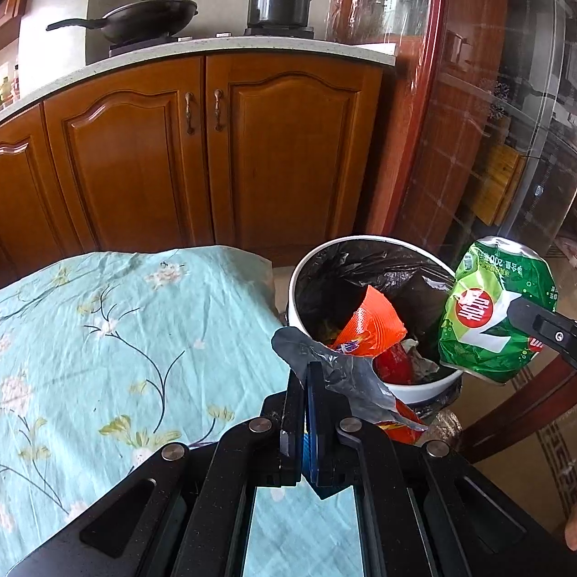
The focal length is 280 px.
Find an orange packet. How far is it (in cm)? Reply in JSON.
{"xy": [374, 327], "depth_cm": 12.3}
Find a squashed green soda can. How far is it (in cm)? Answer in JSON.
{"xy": [498, 270], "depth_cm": 13.6}
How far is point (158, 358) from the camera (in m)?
0.23
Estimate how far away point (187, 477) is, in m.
0.06
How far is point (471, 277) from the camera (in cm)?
15.1
